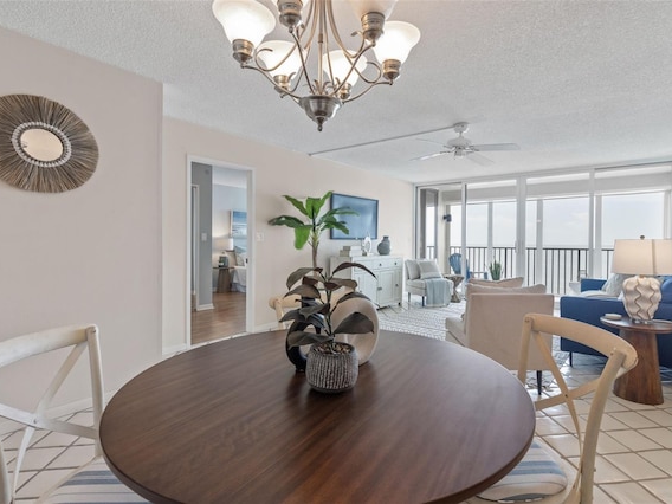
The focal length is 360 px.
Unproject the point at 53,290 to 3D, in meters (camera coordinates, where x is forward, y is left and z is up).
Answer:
(2.40, 1.81, -0.25)

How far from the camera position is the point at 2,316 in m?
2.22

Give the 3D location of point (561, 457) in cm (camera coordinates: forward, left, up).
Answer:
(190, -122, -111)

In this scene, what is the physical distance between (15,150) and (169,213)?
1478mm

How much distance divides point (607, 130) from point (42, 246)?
5143mm

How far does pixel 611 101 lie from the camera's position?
2956mm

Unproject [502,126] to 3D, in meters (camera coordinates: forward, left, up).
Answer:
(3.63, -1.72, 1.30)

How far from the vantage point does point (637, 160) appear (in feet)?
16.6

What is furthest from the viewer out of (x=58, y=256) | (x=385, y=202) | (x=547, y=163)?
(x=385, y=202)

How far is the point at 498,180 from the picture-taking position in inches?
256

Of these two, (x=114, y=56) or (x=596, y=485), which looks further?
(x=114, y=56)

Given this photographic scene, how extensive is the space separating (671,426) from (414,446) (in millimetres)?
2487

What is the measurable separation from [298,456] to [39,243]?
2.44 m

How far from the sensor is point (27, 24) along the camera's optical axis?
2147mm

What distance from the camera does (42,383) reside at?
2.36 meters

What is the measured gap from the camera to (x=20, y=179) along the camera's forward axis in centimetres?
224

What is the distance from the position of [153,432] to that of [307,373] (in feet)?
1.34

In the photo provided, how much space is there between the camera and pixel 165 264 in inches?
143

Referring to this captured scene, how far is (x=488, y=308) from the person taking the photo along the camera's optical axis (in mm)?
2631

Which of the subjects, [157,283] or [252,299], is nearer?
[157,283]

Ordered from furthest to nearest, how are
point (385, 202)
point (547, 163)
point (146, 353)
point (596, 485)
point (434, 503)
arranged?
point (385, 202) > point (547, 163) > point (146, 353) > point (596, 485) > point (434, 503)

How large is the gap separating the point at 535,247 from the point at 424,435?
6410 millimetres

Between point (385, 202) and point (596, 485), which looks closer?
point (596, 485)
